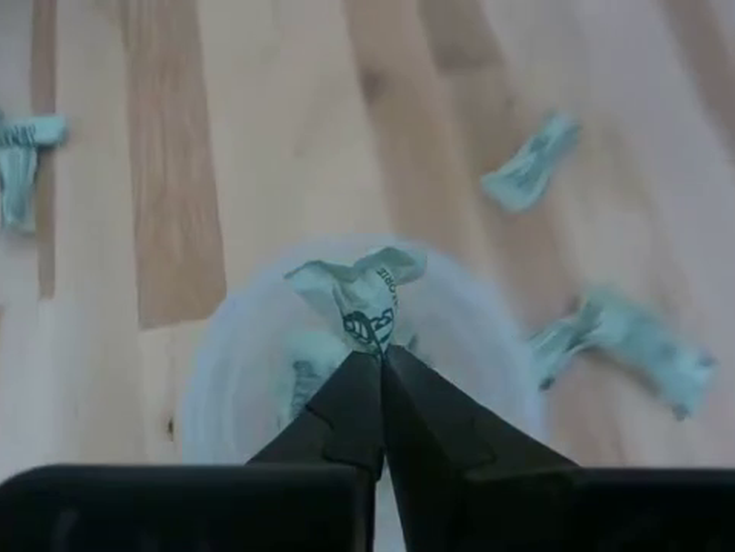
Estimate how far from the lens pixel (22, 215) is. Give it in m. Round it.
approx. 0.25 meters

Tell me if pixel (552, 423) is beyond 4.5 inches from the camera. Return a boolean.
true

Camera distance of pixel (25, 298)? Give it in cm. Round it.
approx. 25 centimeters

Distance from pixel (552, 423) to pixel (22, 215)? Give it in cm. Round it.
approx. 29 centimeters

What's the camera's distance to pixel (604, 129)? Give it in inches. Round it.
approx. 11 inches

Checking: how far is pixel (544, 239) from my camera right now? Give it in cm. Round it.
approx. 25 centimeters

